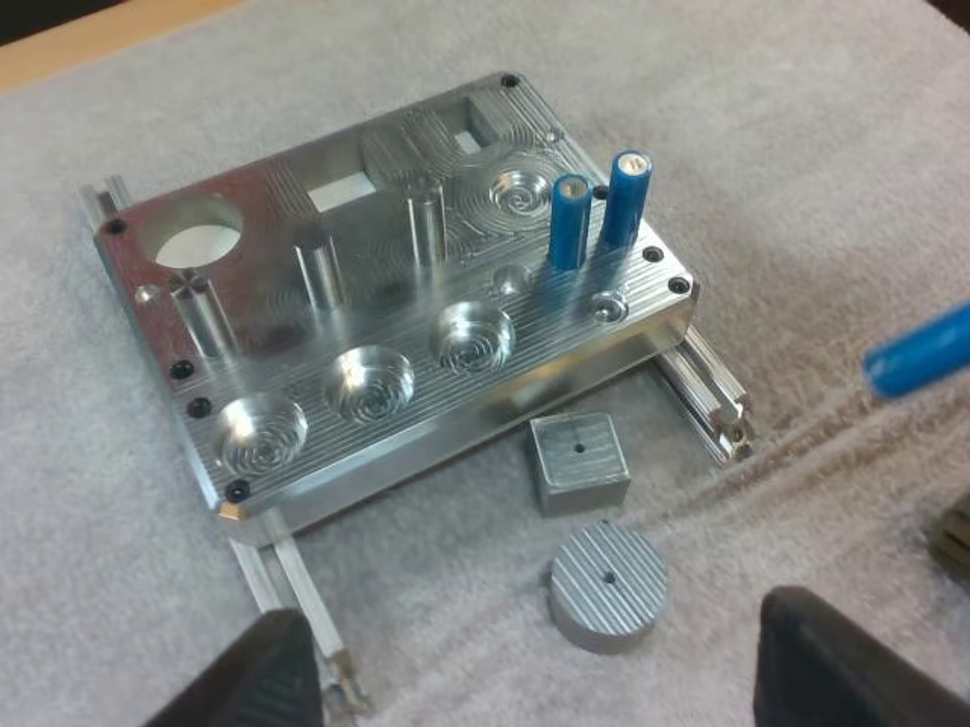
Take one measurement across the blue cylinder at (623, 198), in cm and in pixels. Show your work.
Real size ≈ 1.7 cm
Opposite edges: (608, 196), (644, 201)
Size in pixels = √((644 - 608)² + (201 - 196)²) = 36 px
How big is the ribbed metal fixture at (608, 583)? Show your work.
Real size ≈ 5.4 cm
Opposite edges: (585, 648), (628, 529)
Size in pixels = √((628 - 585)² + (648 - 529)²) = 127 px
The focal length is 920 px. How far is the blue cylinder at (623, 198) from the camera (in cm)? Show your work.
Distance from the camera = focal length × real size / size in pixels = 920 × 1.7 / 36 = 43.4 cm
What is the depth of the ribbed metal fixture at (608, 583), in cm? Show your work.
Distance from the camera = focal length × real size / size in pixels = 920 × 5.4 / 127 = 39.1 cm
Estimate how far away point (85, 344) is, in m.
0.49
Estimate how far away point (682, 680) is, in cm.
40.0
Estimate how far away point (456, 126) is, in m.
0.51
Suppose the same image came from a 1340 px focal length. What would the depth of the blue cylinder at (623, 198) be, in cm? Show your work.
Distance from the camera = focal length × real size / size in pixels = 1340 × 1.7 / 36 = 63.3 cm
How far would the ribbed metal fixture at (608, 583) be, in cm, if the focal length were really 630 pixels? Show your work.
Distance from the camera = focal length × real size / size in pixels = 630 × 5.4 / 127 = 26.8 cm
